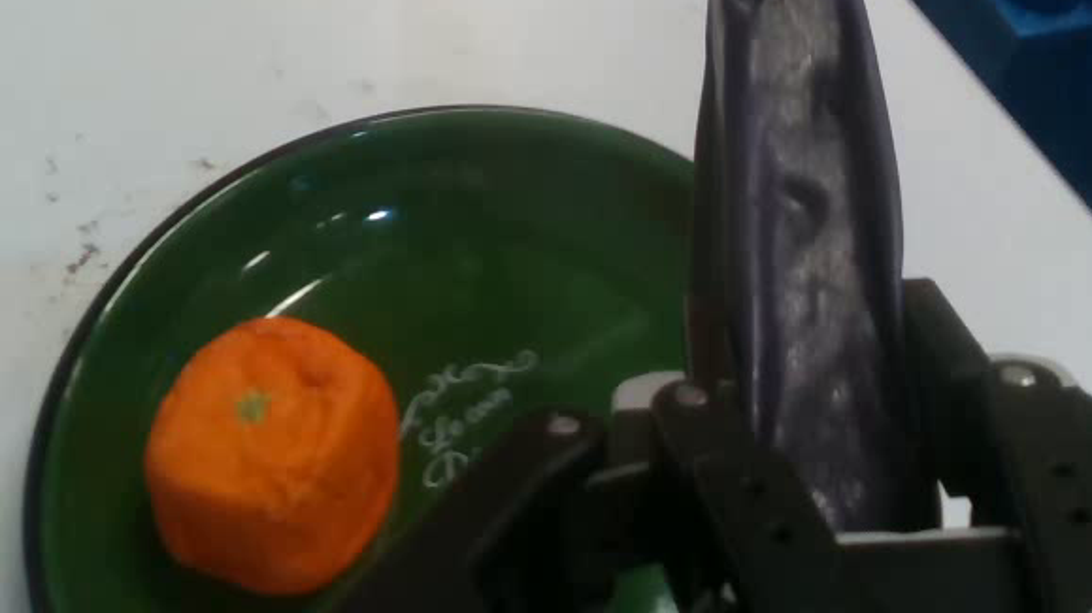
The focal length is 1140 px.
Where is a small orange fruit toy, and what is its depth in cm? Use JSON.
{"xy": [274, 453], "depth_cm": 28.0}
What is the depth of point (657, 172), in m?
0.380
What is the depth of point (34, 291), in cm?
35.6
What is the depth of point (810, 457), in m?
0.158
